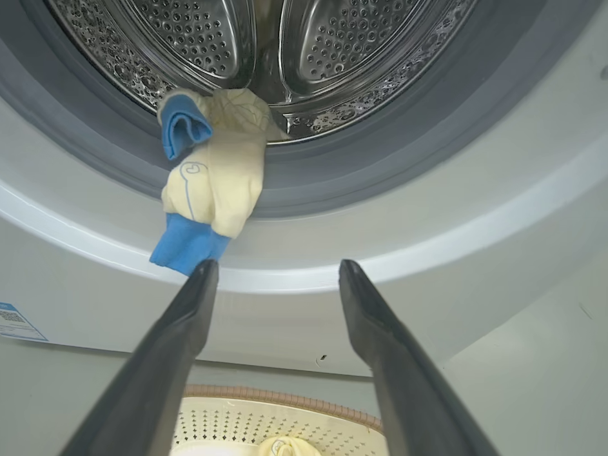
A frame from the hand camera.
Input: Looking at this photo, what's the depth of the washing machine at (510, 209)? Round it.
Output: approx. 24cm
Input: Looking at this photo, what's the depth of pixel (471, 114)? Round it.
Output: approx. 19cm
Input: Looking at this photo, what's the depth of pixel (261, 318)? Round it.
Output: approx. 34cm
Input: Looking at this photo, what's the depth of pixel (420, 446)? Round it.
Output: approx. 6cm
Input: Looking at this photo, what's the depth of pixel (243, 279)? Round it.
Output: approx. 29cm
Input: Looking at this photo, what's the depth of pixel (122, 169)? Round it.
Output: approx. 21cm
